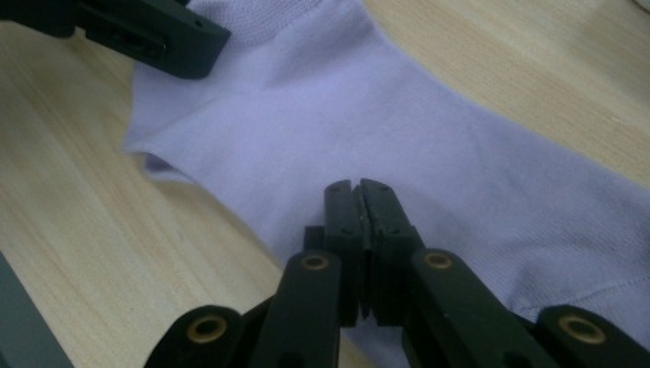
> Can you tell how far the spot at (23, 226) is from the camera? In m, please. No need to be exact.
Approximately 0.13 metres.
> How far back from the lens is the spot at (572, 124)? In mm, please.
About 110 millimetres from the camera.
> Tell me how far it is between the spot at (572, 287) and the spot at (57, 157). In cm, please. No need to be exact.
About 19 centimetres.
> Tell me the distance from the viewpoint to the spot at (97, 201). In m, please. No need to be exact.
It's 0.13 metres away.
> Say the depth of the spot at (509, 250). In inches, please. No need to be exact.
Its depth is about 3 inches.
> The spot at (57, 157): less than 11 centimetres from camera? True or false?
false
